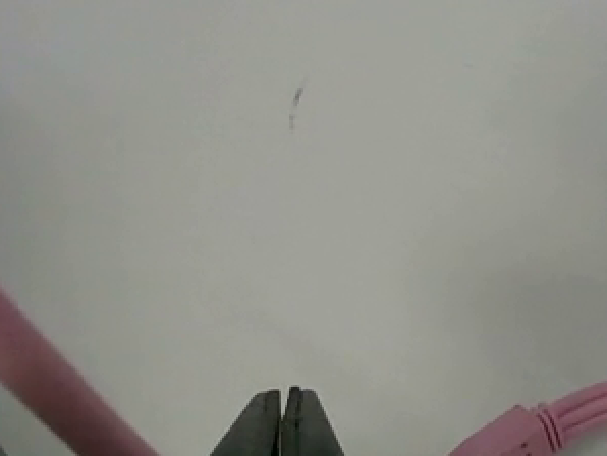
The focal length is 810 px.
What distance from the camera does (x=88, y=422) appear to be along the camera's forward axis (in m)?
0.063

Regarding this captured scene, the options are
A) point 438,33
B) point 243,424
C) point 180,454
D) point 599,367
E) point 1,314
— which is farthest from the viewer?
point 180,454

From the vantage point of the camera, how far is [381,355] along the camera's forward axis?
0.217m

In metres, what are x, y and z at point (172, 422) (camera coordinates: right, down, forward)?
(-0.045, 0.067, 0.273)

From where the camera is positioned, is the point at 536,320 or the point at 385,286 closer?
the point at 536,320

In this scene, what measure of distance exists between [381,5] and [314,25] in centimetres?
2.7

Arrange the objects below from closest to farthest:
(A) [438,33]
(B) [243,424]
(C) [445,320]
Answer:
(B) [243,424] → (C) [445,320] → (A) [438,33]

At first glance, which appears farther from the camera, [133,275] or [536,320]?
[133,275]

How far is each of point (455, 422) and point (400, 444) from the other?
0.018 meters

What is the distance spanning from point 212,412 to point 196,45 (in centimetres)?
13.5

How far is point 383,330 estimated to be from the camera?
0.718 ft

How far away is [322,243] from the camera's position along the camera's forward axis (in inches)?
9.50

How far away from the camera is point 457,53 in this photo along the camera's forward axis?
0.725 feet

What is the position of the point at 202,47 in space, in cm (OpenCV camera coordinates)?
(-3.7, -6.5, 30.2)

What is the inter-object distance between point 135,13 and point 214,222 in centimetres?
11.2

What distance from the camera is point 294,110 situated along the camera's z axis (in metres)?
0.262

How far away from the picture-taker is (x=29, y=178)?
37.9cm

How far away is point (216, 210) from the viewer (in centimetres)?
27.8

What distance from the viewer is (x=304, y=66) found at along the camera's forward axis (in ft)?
0.859

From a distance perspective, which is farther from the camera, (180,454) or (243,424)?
(180,454)

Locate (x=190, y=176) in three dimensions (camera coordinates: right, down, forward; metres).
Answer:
(-0.040, -0.018, 0.292)

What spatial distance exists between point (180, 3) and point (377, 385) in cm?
17.8

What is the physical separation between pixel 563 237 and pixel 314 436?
0.322ft
